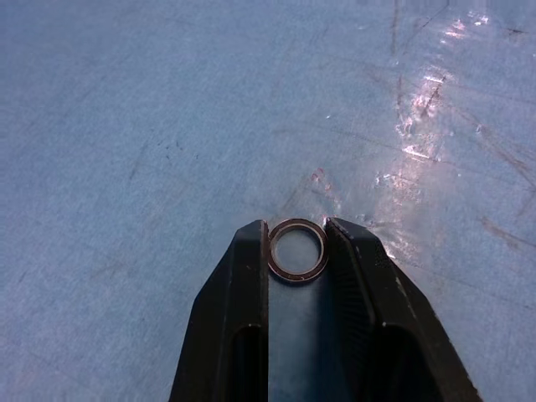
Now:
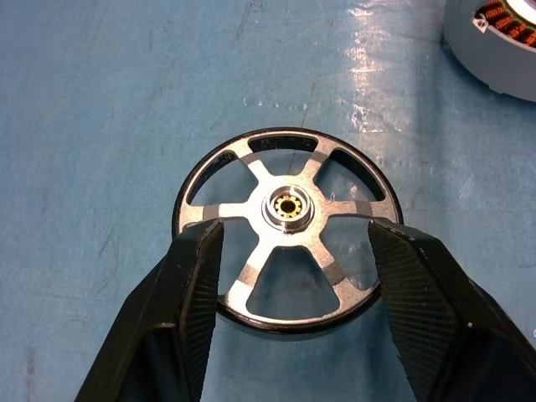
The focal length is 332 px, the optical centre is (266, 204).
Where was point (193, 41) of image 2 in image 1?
[194, 203]
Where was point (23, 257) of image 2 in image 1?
out of view
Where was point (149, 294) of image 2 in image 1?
on the gripper
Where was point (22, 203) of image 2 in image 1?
out of view
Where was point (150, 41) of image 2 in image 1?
[135, 169]
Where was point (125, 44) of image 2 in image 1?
[100, 156]
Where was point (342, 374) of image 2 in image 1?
out of view
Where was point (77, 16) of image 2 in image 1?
[64, 78]
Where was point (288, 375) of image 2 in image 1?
out of view
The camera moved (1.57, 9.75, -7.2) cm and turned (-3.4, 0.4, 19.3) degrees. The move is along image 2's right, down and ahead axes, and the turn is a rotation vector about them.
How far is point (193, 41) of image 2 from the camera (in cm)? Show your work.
In image 1: (194, 203)
Lens distortion: small
With the camera's turn undone = (194, 203) rotated by (3.4, -0.4, -19.3) degrees = (192, 208)
Disparity in y = 208 − 41 = 167 px
Pixels from centre = 208 − 204 = 4 px
Depth = (focal length × move down − pixels from centre × move ahead) ÷ disparity = (332 × 9.75 − 4 × (-7.2)) ÷ 167 = (3237 − (-28.8)) ÷ 167 = 3265.8 ÷ 167 = 19.6 cm
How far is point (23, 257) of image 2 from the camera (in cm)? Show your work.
In image 1: out of view, so can't triangulate
Estimated depth ≈ 17.1 cm
